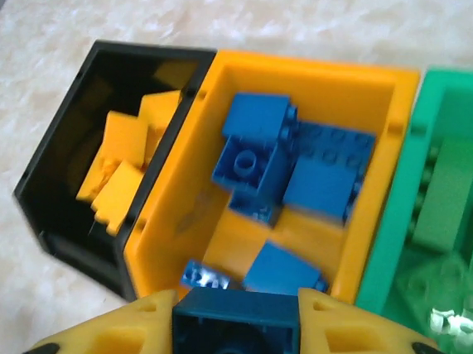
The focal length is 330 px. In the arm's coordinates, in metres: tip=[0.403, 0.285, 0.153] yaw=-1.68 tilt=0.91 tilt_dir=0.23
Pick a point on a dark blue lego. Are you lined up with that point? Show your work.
Dark blue lego: at (237, 322)
Where the gripper would land if it went straight down: (227, 309)
Error right in the image ≈ 0.006 m
Error up in the image ≈ -0.003 m
Image right, in the arm's axes = (cos(yaw), sin(yaw)) = (cos(-1.68), sin(-1.68)) = (-0.109, -0.994)
Image up, in the arm's axes = (-sin(yaw), cos(yaw)) = (0.994, -0.109)
Move = error right × image right + error up × image up = 0.006 × (-0.109, -0.994) + (-0.003) × (0.994, -0.109) = (-0.004, -0.006) m
Goal = tip + move = (0.403, 0.285) + (-0.004, -0.006) = (0.399, 0.279) m
Distance to move = √((-0.004)² + (-0.006)²) = 0.007 m
Lined up (within 0.02 m)? 0.007 < 0.02, so yes
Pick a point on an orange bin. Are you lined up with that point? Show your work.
Orange bin: at (167, 232)
Where the gripper would land if it went straight down: (227, 309)
Error right in the image ≈ -0.072 m
Error up in the image ≈ 0.047 m
Image right, in the arm's axes = (cos(yaw), sin(yaw)) = (cos(-1.68), sin(-1.68)) = (-0.109, -0.994)
Image up, in the arm's axes = (-sin(yaw), cos(yaw)) = (0.994, -0.109)
Move = error right × image right + error up × image up = -0.072 × (-0.109, -0.994) + 0.047 × (0.994, -0.109) = (0.055, 0.066) m
Goal = tip + move = (0.403, 0.285) + (0.055, 0.066) = (0.458, 0.351) m
Distance to move = √(0.055² + 0.066²) = 0.086 m
Lined up (within 0.02 m)? 0.086 ≥ 0.02, so no
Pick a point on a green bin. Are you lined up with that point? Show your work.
Green bin: at (383, 249)
Where the gripper would land if it went straight down: (227, 309)
Error right in the image ≈ 0.046 m
Error up in the image ≈ 0.025 m
Image right, in the arm's axes = (cos(yaw), sin(yaw)) = (cos(-1.68), sin(-1.68)) = (-0.109, -0.994)
Image up, in the arm's axes = (-sin(yaw), cos(yaw)) = (0.994, -0.109)
Move = error right × image right + error up × image up = 0.046 × (-0.109, -0.994) + 0.025 × (0.994, -0.109) = (0.020, -0.048) m
Goal = tip + move = (0.403, 0.285) + (0.020, -0.048) = (0.423, 0.237) m
Distance to move = √(0.020² + (-0.048)²) = 0.052 m
Lined up (within 0.02 m)? 0.052 ≥ 0.02, so no
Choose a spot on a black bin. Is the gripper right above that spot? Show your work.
Black bin: at (60, 207)
Where the gripper would land if it went straight down: (227, 309)
Error right in the image ≈ -0.190 m
Error up in the image ≈ 0.085 m
Image right, in the arm's axes = (cos(yaw), sin(yaw)) = (cos(-1.68), sin(-1.68)) = (-0.109, -0.994)
Image up, in the arm's axes = (-sin(yaw), cos(yaw)) = (0.994, -0.109)
Move = error right × image right + error up × image up = -0.190 × (-0.109, -0.994) + 0.085 × (0.994, -0.109) = (0.105, 0.180) m
Goal = tip + move = (0.403, 0.285) + (0.105, 0.180) = (0.508, 0.465) m
Distance to move = √(0.105² + 0.180²) = 0.208 m
Lined up (within 0.02 m)? 0.208 ≥ 0.02, so no
